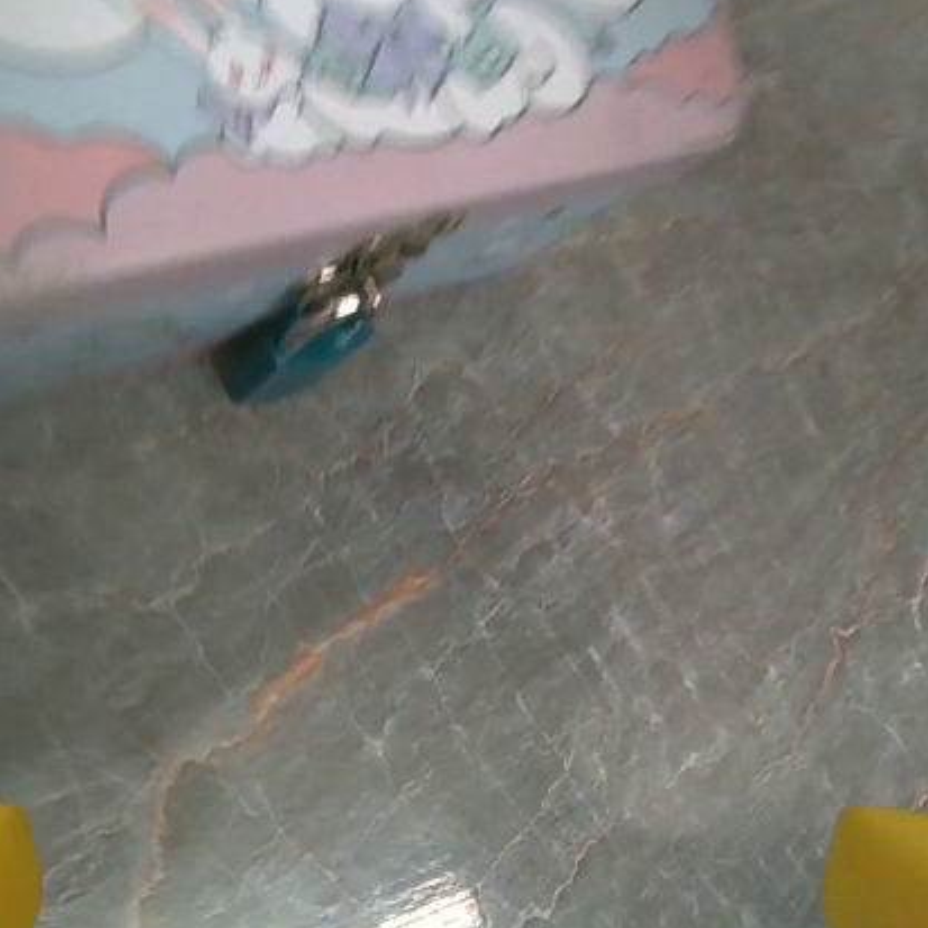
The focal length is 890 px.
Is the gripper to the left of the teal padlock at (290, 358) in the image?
no
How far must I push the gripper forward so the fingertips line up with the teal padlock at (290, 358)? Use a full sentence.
In the pointing direction, the distance still to close between the jaws and the teal padlock at (290, 358) is 9.9 cm.
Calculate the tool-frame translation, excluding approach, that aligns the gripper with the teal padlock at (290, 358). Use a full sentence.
The sideways and vertical offset from the gripper's axis to the teal padlock at (290, 358) is 2.7 cm to the left and 2.6 cm up.
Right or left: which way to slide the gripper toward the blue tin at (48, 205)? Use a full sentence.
The blue tin at (48, 205) lies to the gripper's left.
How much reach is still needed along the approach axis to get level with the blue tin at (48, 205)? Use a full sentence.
For the fingertips to be even with the blue tin at (48, 205), the arm must advance 4.0 cm.
